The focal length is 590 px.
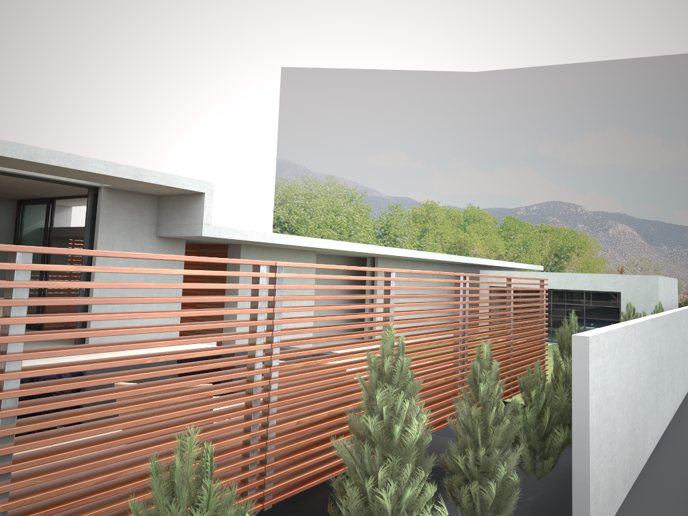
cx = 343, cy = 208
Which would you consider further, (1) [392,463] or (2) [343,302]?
(2) [343,302]

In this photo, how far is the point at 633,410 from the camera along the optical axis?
29.0ft

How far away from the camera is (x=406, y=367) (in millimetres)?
4121

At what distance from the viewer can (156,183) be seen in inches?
455

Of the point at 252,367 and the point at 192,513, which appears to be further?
the point at 252,367

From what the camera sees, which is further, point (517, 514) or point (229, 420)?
point (517, 514)

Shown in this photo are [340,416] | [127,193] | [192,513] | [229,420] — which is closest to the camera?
[192,513]

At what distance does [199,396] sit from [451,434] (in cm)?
832

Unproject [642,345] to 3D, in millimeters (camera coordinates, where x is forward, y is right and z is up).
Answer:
(9739, 4899, -2256)

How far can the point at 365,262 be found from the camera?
2342 centimetres

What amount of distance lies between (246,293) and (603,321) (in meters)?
14.4

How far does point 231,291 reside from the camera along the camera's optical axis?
15571 mm

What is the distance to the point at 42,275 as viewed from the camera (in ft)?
47.7

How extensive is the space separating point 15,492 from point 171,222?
10453mm

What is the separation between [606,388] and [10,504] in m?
6.52

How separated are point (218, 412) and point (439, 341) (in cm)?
329

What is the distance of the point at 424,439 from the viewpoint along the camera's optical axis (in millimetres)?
4102

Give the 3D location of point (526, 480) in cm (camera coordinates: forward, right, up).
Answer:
(859, 264, -393)

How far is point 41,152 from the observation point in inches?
381

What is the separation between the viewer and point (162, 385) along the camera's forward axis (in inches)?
139

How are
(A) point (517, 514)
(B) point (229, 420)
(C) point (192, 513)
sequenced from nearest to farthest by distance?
(C) point (192, 513)
(B) point (229, 420)
(A) point (517, 514)

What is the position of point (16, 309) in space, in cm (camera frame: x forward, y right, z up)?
(286, -158, -49)

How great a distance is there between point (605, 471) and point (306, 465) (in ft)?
13.9
